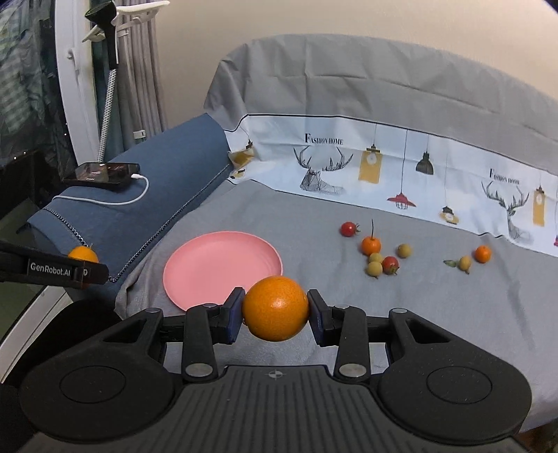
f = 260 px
Operator: Depth estimate for the spot at pixel 407,191, please.
(A) 40 centimetres
(B) 175 centimetres
(C) 66 centimetres
(D) 107 centimetres
Robot: C
Operator: I want to know how far the spot at pixel 406,103 is from the grey cover seen at 424,296.
(A) 437 centimetres
(B) 55 centimetres
(C) 109 centimetres
(D) 218 centimetres
Robot: B
Operator: I'm trying to figure out if the spot at pixel 185,232 or the grey cover seen at 424,296 is closer to the camera. Which?
(A) the spot at pixel 185,232
(B) the grey cover seen at 424,296
Robot: B
Operator: the camera and the spot at pixel 406,103 less than 25 centimetres apart?
(A) Yes
(B) No
Robot: B
Operator: Could you figure out which of the spot at pixel 243,60 and the spot at pixel 112,379 is farther away?
(A) the spot at pixel 243,60
(B) the spot at pixel 112,379
Robot: A
Operator: Give me the direct distance from the spot at pixel 407,191 to the spot at pixel 243,60.
(A) 31 centimetres
(B) 45 centimetres
(C) 90 centimetres
(D) 63 centimetres
Robot: D
Operator: Distance of the spot at pixel 91,141 relative to the spot at pixel 424,44?
(A) 139 centimetres
(B) 297 centimetres
Robot: A
Operator: Can you estimate how far the spot at pixel 112,379 is from the spot at pixel 185,232?
(A) 48 centimetres
(B) 22 centimetres
Robot: A
